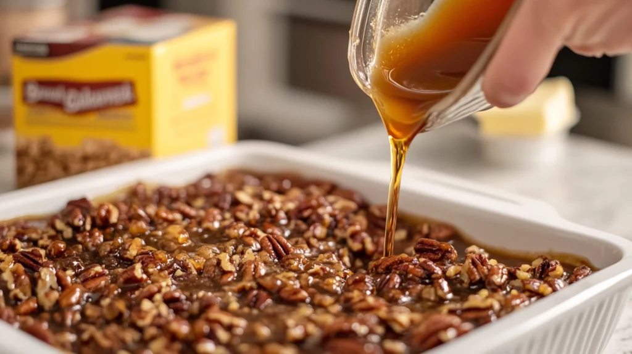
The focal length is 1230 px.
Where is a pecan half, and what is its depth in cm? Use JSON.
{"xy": [438, 330], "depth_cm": 57.5}
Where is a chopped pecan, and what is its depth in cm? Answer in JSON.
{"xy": [390, 264], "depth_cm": 64.1}
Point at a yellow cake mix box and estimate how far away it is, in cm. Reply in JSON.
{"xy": [122, 90], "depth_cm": 80.0}
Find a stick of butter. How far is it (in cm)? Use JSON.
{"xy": [534, 112], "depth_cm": 89.1}
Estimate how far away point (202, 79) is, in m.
0.843
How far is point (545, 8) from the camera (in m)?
0.568
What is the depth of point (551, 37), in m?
0.574
